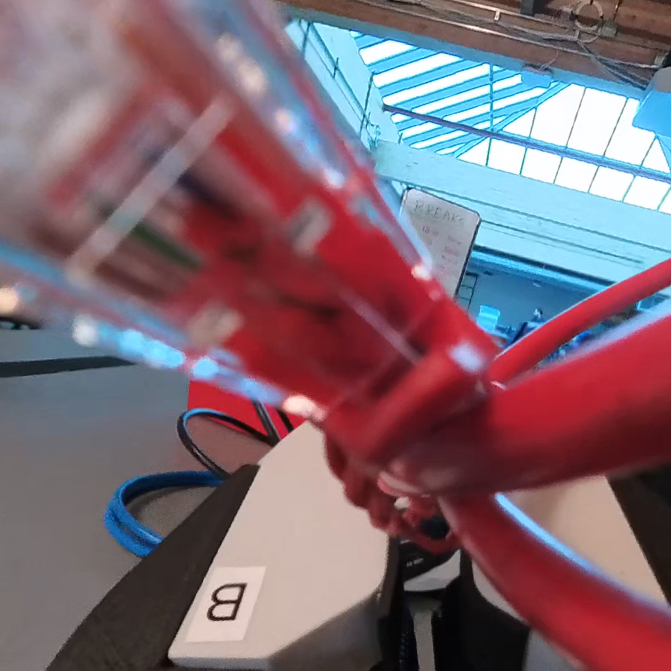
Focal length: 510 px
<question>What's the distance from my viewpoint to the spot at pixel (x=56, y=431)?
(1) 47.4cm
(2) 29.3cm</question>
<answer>(1) 47.4cm</answer>
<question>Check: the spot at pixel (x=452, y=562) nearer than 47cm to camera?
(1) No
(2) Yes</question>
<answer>(2) Yes</answer>
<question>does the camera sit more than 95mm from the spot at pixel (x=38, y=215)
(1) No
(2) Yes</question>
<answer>(1) No</answer>
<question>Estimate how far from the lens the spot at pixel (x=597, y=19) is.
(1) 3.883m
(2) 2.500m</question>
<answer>(1) 3.883m</answer>
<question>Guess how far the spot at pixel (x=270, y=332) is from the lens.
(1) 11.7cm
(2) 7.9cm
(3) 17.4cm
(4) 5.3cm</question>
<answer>(4) 5.3cm</answer>
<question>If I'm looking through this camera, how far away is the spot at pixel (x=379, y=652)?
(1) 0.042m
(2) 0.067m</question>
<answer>(2) 0.067m</answer>
